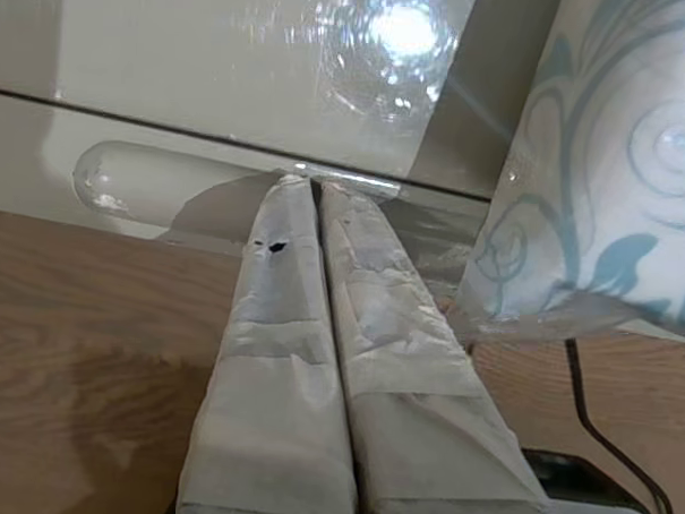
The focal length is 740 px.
Prompt: Tell me how much more distant point (664, 370) is than point (186, 370).
Response: about 15.4 cm

Prompt: Quick check: how far is point (31, 256) from point (207, 267)?
Response: about 17.6 cm

Prompt: Tell me how far it is between point (187, 400) and point (6, 366).
Response: about 19.2 cm

Prompt: What distance separates point (187, 400) from the camera?
Response: about 78.3 cm

Prompt: For the log: distance between point (148, 301) and point (186, 370)?
Response: about 8.8 cm

Prompt: Give me the range from the camera to point (6, 366).
Response: about 72.1 cm

Prompt: Estimate how far from the lens point (31, 256) is.
Response: about 69.5 cm

Prompt: how far away is point (207, 267) from the camera in this shot
Response: about 74.1 cm

